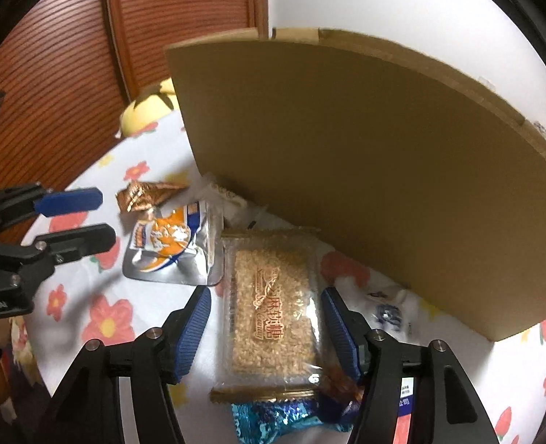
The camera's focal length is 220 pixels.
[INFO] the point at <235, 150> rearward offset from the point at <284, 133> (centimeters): 3
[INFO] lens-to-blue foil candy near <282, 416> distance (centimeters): 7
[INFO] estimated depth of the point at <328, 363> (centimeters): 9
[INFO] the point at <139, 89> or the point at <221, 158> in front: point at <221, 158>
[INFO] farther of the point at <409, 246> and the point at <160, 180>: point at <160, 180>
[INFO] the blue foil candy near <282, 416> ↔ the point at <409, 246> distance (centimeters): 11
